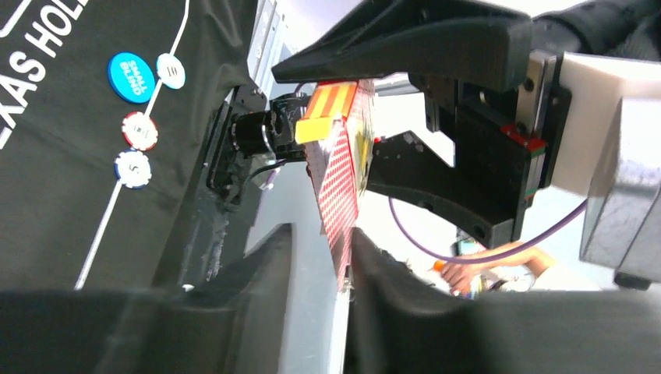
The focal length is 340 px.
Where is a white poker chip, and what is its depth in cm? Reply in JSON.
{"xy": [132, 167], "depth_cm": 34.4}
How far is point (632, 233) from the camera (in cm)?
9.1
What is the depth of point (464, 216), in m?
0.174
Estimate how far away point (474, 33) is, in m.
0.115
